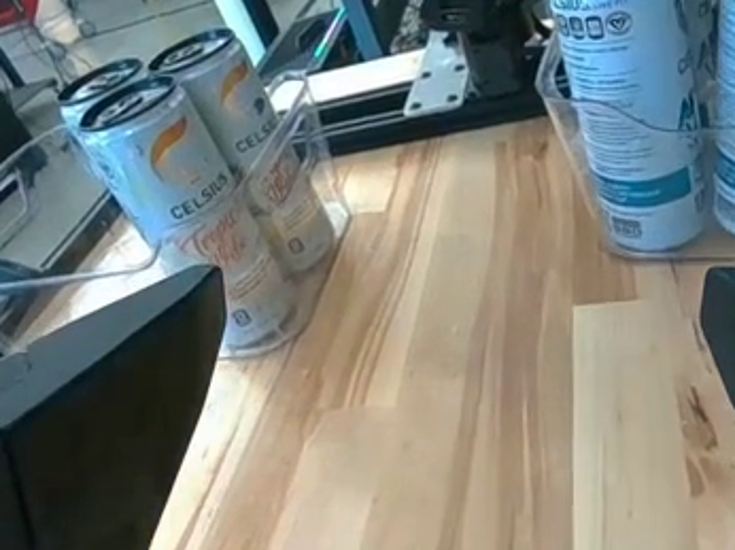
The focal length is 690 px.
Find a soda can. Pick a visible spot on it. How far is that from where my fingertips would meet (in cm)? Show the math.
Where the fingertips would meet: pixel (474, 300), depth ≈ 11.0 cm
Soda can: pixel (204, 60), depth ≈ 37.8 cm
Ahead = object depth - fingertip depth = 37.8 - 11.0 = 26.8 cm
Right of the fingertips ≈ -12.3 cm
Down from the fingertips ≈ -8.5 cm
Straight-line distance = √(ahead² + right² + down²) = √(26.8² + (-12.3)² + (-8.5)²) = 30.7 cm
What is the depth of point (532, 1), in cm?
50.7
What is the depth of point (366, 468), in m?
0.314
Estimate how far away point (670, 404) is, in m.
0.290
